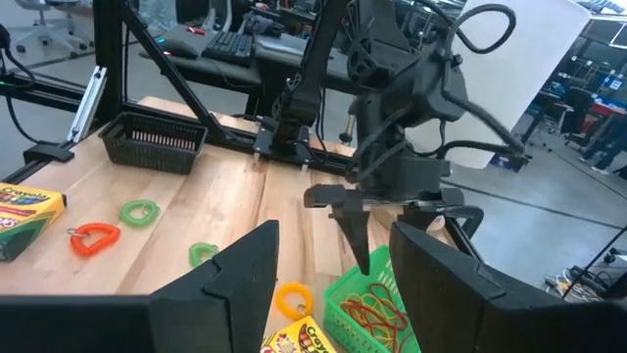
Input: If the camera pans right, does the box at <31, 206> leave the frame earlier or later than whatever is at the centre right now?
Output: Earlier.
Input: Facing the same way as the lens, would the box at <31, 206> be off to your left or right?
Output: Left.
